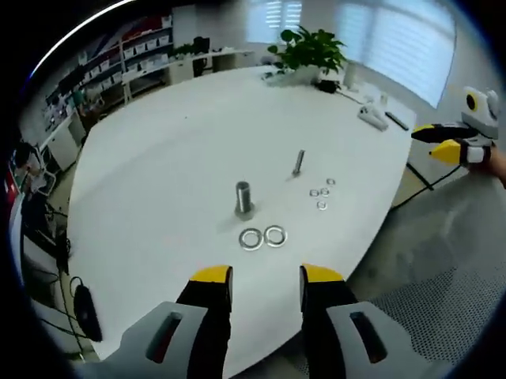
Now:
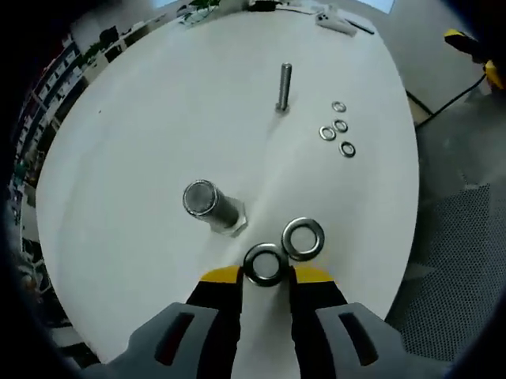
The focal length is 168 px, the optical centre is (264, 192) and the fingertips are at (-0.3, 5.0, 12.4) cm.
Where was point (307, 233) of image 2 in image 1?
[279, 234]
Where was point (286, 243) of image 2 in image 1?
[266, 234]
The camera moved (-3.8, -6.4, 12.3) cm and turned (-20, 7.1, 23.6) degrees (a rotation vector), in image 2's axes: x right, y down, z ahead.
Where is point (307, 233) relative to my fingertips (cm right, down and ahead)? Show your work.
Same point in image 1: (279, 234)
Lens distortion: small
With the camera's turn undone = (279, 234) rotated by (20, -7.1, -23.6) degrees = (262, 171)
Disparity in y = 171 - 233 = -62 px
Pixels from centre = 171 - 192 = -21 px
Depth = (focal length * move down - pixels from centre * move ahead) / disparity = (168 * (-6.4) - (-21) * 12.3) / (-62) = (-1075.2 - (-258.3)) / (-62) = -816.9 / (-62) = 13.2 cm
Right of the camera ~ 3.6 cm
Down from the camera ~ 3.4 cm
From the fingertips = (right, down, depth) - fingertips = (3.6, 3.4, 13.2) - (-0.3, 5.0, 12.4) = (3.9, -1.6, 0.8) cm
Between the fingers? maybe
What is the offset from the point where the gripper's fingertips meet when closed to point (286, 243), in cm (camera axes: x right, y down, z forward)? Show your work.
Same point in image 1: (266, 234)
Lens distortion: small
With the camera's turn undone = (266, 234) rotated by (20, -7.1, -23.6) degrees = (250, 176)
Disparity in y = 176 - 243 = -67 px
Pixels from centre = 176 - 192 = -16 px
Depth = (focal length * move down - pixels from centre * move ahead) / disparity = (168 * (-6.4) - (-16) * 12.3) / (-67) = (-1075.2 - (-196.8)) / (-67) = -878.4 / (-67) = 13.1 cm
Right of the camera ~ 1.8 cm
Down from the camera ~ 4.2 cm
From the fingertips = (right, down, depth) - fingertips = (1.8, 4.2, 13.1) - (-0.3, 5.0, 12.4) = (2.1, -0.8, 0.7) cm
Between the fingers? maybe
